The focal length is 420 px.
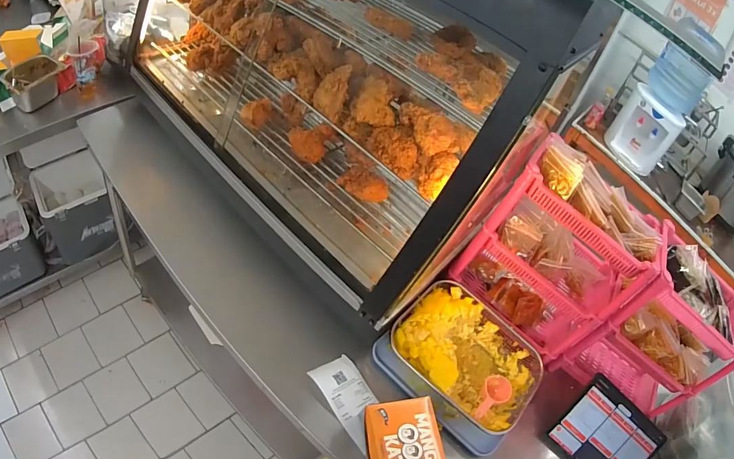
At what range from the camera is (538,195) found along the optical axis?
0.641m

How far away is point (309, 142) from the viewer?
0.750m

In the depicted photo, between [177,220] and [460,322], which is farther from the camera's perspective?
[177,220]

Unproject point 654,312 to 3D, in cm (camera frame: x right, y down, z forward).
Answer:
(56.0, 17.4, 67.0)

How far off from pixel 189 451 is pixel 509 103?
143.3 centimetres

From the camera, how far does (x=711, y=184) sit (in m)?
1.843

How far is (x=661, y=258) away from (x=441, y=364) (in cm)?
42.1

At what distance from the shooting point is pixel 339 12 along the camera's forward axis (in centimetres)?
71.4

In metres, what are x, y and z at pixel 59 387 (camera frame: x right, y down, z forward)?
(-1.124, 0.629, 1.184)

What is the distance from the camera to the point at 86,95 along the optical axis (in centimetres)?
95.2

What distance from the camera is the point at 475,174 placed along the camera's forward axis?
513mm

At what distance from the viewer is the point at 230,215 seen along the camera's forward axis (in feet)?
2.733

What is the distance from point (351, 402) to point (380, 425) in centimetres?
8.4

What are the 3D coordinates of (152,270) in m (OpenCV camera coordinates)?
(-0.819, 0.174, 1.470)

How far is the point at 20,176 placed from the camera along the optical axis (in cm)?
149.2

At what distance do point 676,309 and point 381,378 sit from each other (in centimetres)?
54.3

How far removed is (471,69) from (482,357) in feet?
1.749

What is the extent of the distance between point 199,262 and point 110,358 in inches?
33.69

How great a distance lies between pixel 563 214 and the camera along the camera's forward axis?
0.632 metres
